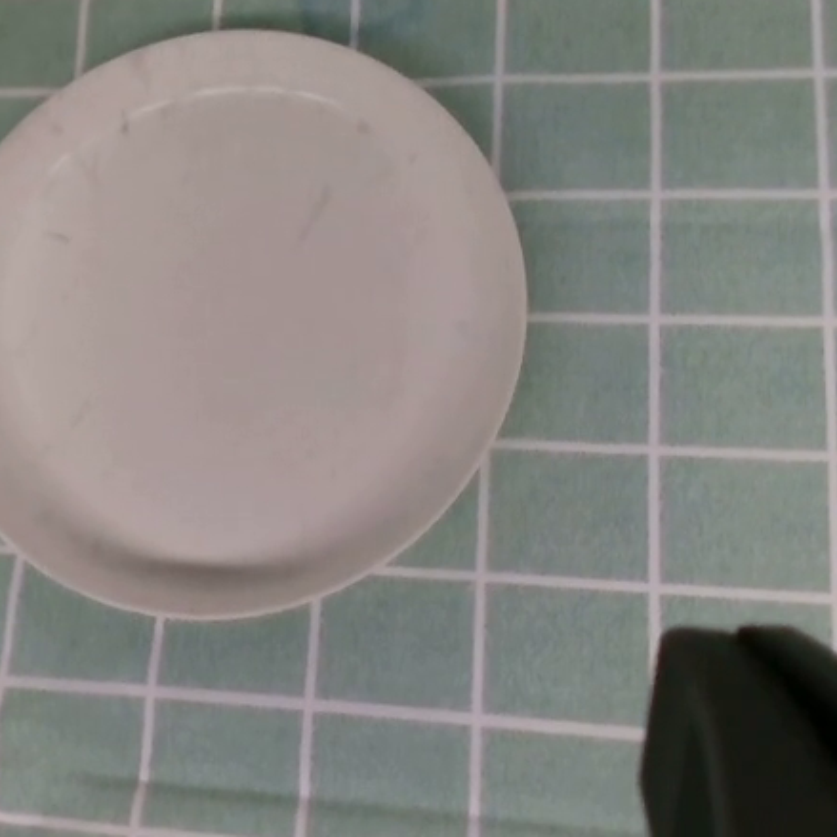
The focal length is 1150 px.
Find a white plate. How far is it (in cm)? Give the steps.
Pixel: (227, 304)
Opposite edges: (195, 617), (257, 33)
Span in the image = sqrt((257 - 195)**2 + (617 - 33)**2) = 587 px
True span ~ 19.6 cm
Distance = focal length * true span / span in the image = 1150 * 19.6 / 587 = 38.4 cm
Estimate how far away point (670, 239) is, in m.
0.366
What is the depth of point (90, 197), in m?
0.399
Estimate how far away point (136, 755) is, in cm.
35.4
